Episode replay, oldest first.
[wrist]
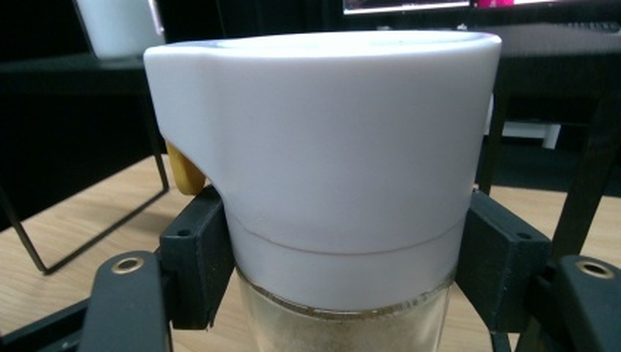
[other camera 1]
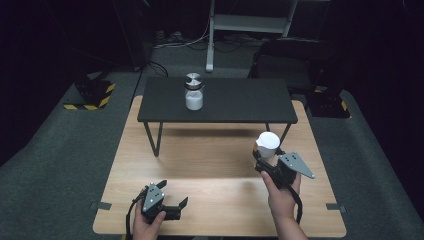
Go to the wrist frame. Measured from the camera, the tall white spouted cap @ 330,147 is 2.1 inches away.
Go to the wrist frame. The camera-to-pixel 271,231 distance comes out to 2.6 inches.
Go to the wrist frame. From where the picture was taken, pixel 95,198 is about 21.9 inches away.
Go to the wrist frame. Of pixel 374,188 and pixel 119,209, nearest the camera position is pixel 374,188.
